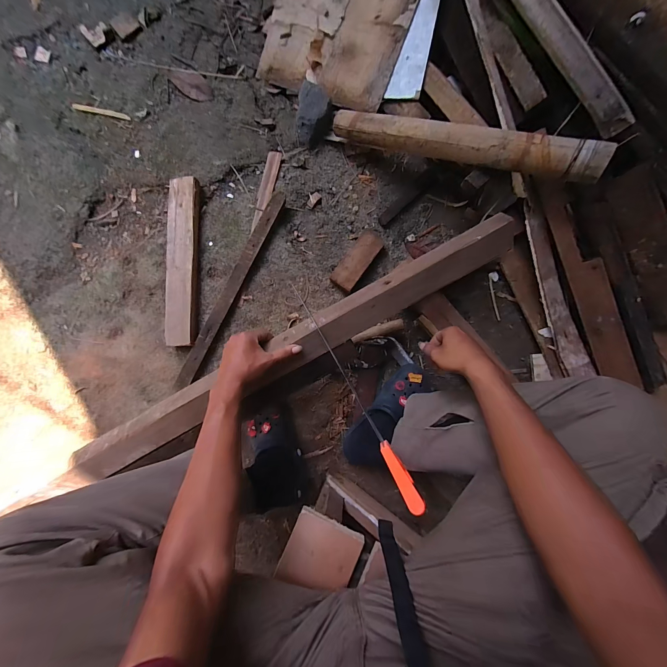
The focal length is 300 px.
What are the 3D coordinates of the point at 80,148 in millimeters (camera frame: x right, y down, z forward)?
(-635, -464, 754)

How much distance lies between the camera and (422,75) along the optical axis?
0.672 metres

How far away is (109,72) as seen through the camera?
0.765m

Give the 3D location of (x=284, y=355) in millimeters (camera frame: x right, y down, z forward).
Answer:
(-84, 37, 513)

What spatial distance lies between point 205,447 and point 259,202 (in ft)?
1.932

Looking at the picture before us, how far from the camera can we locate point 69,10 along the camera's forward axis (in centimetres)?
77.1

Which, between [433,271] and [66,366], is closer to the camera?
[433,271]

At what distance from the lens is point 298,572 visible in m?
0.467

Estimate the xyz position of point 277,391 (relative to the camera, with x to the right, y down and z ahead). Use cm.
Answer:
(-12.3, 12.6, 65.6)

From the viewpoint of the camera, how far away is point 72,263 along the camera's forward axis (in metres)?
0.736

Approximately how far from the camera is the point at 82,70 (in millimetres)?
767

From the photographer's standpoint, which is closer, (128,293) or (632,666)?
(632,666)

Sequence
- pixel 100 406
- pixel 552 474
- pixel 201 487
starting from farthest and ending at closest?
pixel 100 406 → pixel 201 487 → pixel 552 474

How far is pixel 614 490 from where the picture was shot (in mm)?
326

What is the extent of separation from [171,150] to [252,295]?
16.97 inches

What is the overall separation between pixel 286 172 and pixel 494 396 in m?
0.685

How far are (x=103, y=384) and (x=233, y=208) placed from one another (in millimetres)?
524

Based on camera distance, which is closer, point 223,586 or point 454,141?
point 223,586

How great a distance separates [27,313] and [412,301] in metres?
0.901

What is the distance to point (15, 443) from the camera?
2.305 ft

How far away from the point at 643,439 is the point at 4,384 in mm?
1179

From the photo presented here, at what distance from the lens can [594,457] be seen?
1.133ft

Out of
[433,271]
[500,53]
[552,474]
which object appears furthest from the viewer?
[500,53]
